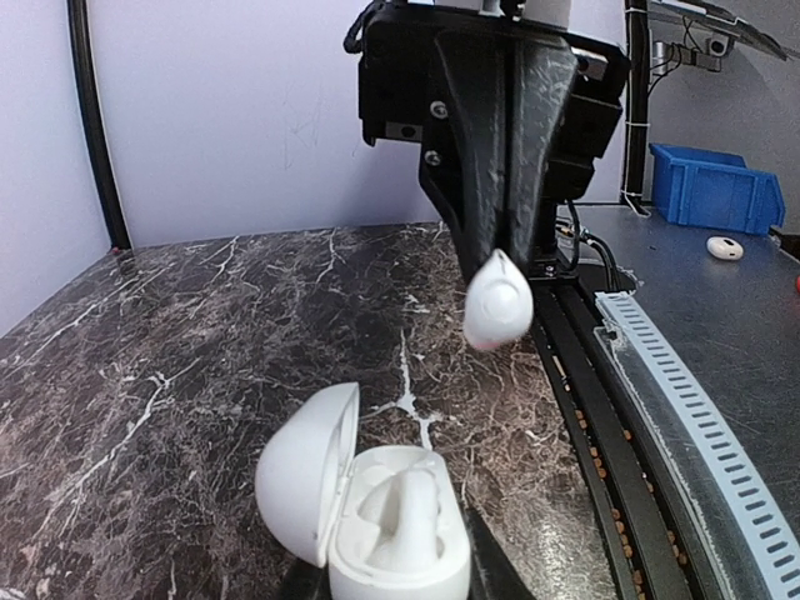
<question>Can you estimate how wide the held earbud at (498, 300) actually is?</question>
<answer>1.5 centimeters.</answer>
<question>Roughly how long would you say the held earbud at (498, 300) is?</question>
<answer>2.3 centimeters.</answer>
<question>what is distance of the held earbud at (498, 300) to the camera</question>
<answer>9.2 centimeters.</answer>
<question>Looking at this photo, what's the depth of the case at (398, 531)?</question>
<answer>6.3 centimeters.</answer>
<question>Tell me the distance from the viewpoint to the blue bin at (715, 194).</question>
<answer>54.2 centimeters.</answer>
